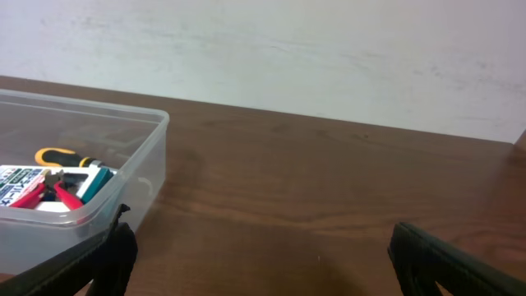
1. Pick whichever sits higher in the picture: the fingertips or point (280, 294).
the fingertips
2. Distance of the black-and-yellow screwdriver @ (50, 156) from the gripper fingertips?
36.6 centimeters
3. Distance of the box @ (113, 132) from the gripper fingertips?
32.1 centimeters
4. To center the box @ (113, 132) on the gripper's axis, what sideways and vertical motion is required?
19.3 centimeters to the left, 5.6 centimeters down
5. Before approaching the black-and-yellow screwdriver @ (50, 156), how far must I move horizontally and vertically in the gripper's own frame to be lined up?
27.2 centimeters to the left, 8.2 centimeters down
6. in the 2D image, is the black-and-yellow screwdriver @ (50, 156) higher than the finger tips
yes
